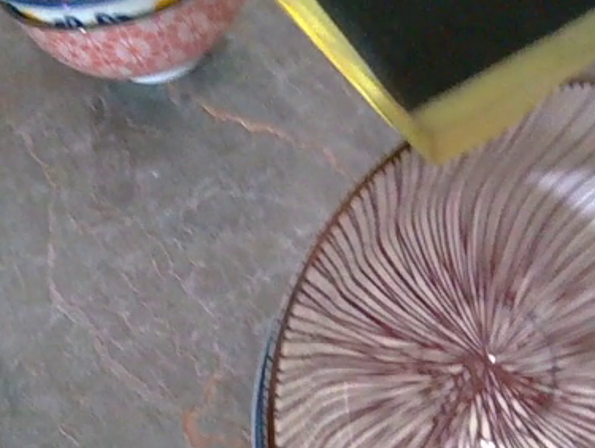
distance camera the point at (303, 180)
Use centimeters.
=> 25.8 centimeters
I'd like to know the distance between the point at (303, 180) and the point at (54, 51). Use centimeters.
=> 11.8 centimeters
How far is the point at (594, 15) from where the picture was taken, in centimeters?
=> 7.2 centimeters
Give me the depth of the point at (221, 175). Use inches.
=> 10.5 inches
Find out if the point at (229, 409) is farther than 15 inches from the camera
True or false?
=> false
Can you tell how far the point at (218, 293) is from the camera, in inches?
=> 9.1 inches
